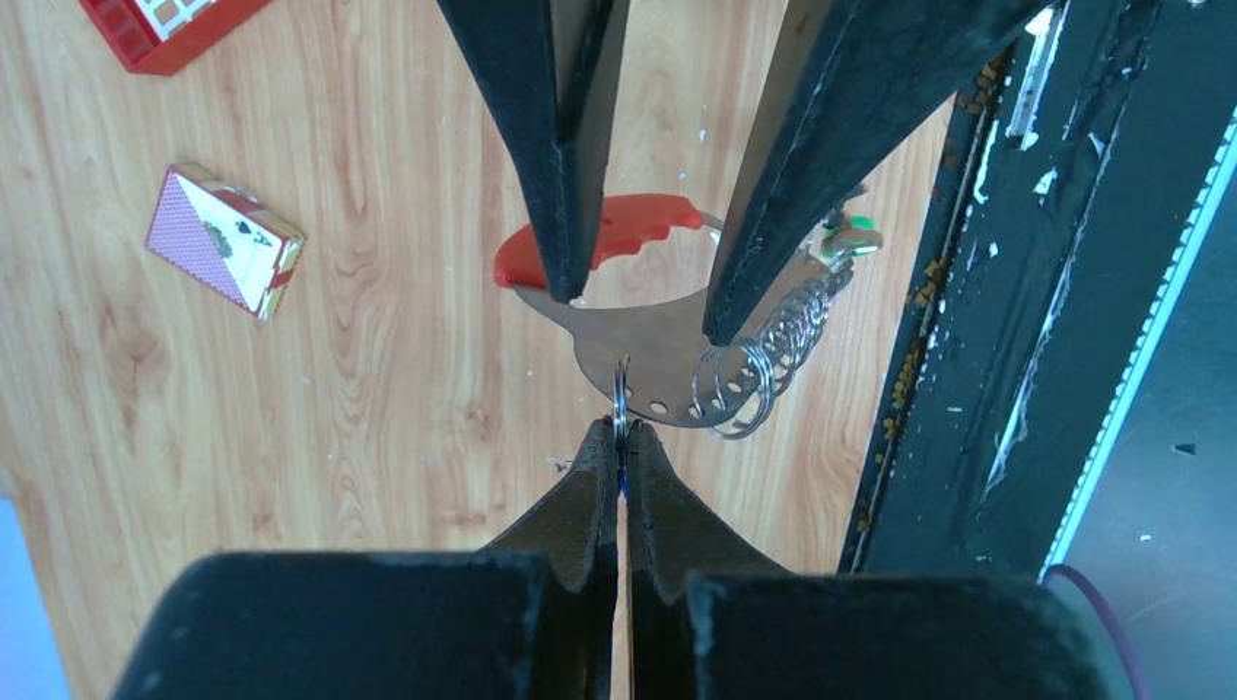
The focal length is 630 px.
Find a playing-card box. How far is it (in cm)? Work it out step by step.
Location: (216, 234)
Edge pixels: (160, 196), (289, 277)
Size in pixels = √((289 - 160)² + (277 - 196)²) = 152 px
Real size ≈ 9.5 cm
Distance = focal length · real size / size in pixels = 630 · 9.5 / 152 = 39.4 cm
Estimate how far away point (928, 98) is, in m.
0.071
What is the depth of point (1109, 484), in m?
0.412
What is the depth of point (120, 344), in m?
0.481
